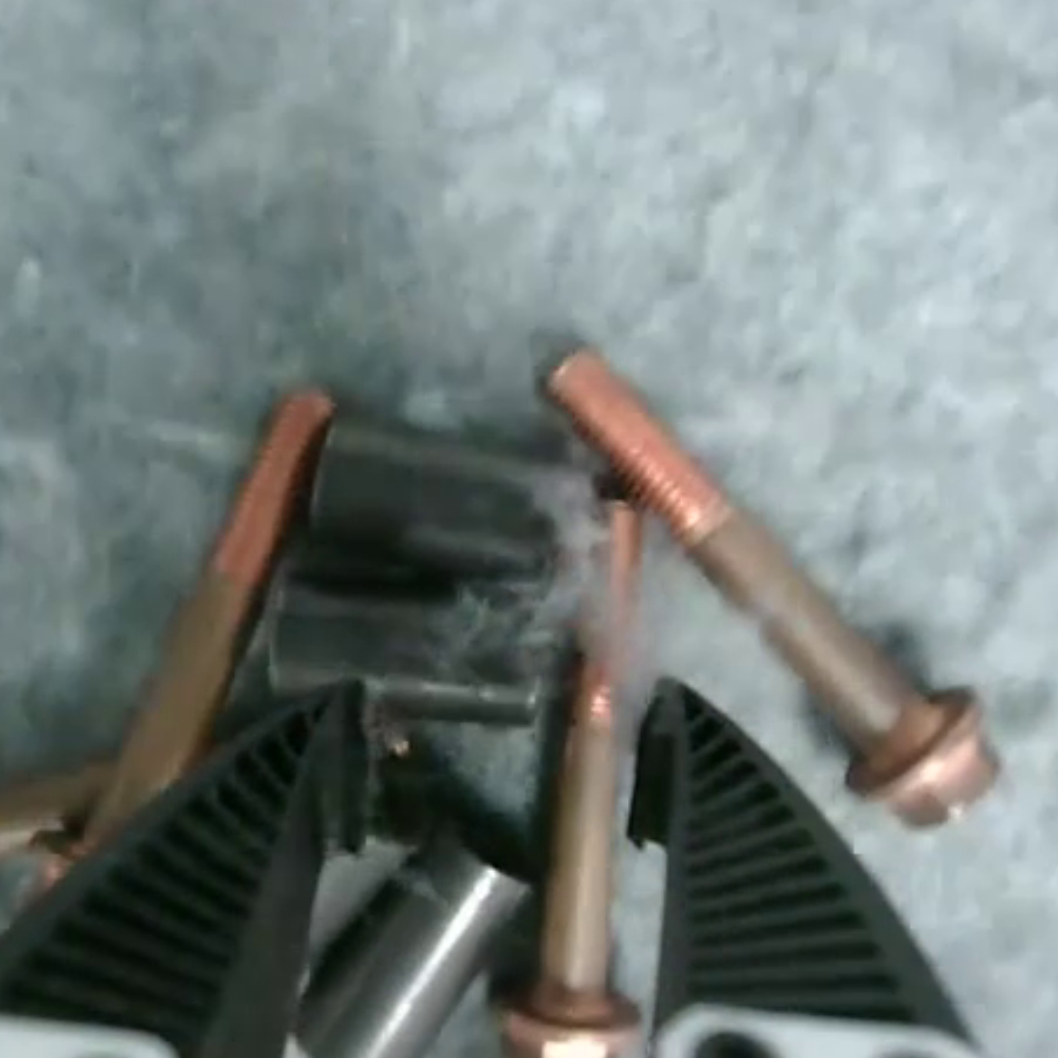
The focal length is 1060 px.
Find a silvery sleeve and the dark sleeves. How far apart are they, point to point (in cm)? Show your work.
Silvery sleeve: at (404, 965), depth ≈ 12.9 cm
Dark sleeves: at (418, 505), depth ≈ 13.0 cm
Difference across the image ≈ 5.6 cm
Depth difference = 13.0 - 12.9 = 0.1 cm
Total distance = sqrt(difference across the image^2 + depth difference^2) = sqrt(5.6^2 + 0.1^2) = 5.6 cm
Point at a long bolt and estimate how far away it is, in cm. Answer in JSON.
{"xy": [207, 622], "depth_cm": 13.8}
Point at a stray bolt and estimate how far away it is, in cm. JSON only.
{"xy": [763, 589], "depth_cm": 13.4}
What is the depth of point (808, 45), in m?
0.142
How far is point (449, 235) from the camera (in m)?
0.144
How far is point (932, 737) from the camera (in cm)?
12.7
